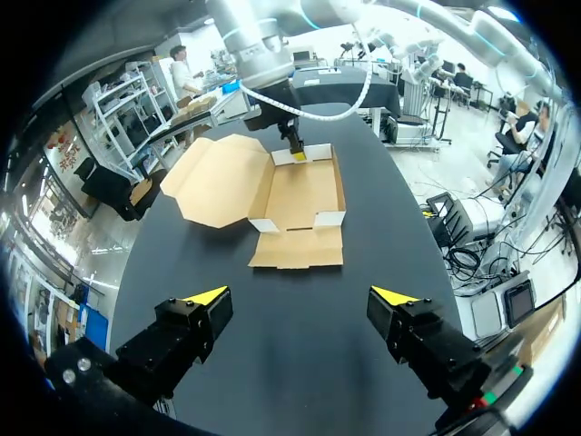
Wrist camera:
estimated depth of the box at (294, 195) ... 14.6 in.
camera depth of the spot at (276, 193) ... 15.1 in.
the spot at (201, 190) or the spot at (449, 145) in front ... The spot at (201, 190).
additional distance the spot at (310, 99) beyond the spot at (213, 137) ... 14.3 in.
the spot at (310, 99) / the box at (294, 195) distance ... 39.9 in.
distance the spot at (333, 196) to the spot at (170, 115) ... 149.3 in.
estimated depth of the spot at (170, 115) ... 98.3 in.
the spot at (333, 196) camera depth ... 14.0 in.
